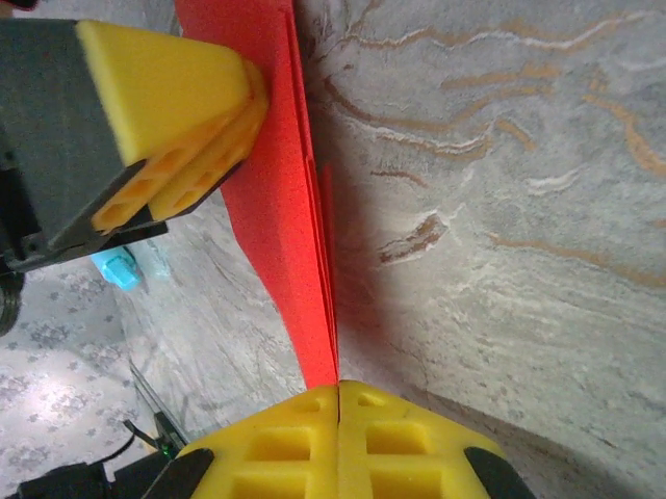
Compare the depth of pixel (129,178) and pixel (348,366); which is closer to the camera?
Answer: Pixel (129,178).
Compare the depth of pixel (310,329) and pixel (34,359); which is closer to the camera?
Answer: Pixel (310,329).
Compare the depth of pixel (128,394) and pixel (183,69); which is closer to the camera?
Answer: Pixel (183,69).
